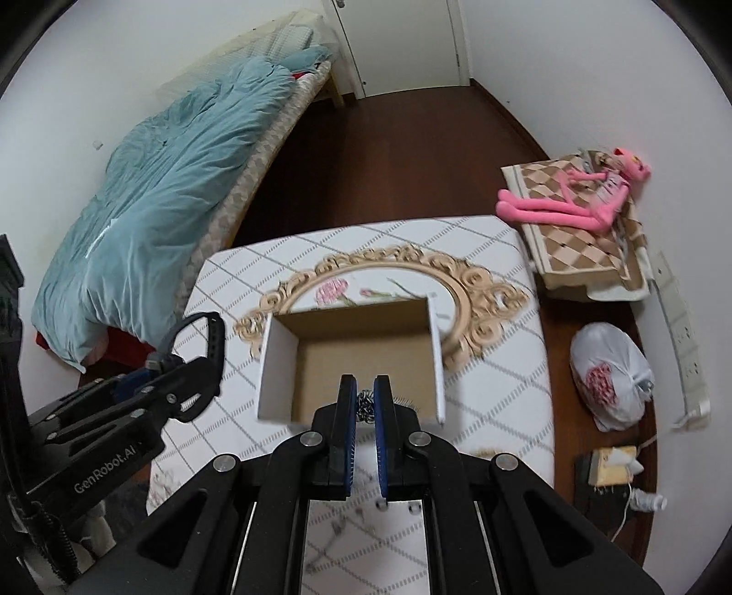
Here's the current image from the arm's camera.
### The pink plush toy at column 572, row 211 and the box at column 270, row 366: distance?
They're about 818 millimetres apart.

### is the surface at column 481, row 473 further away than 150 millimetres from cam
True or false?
false

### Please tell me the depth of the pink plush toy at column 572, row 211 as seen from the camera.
I'd estimate 592 millimetres.

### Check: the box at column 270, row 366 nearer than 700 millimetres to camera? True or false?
true

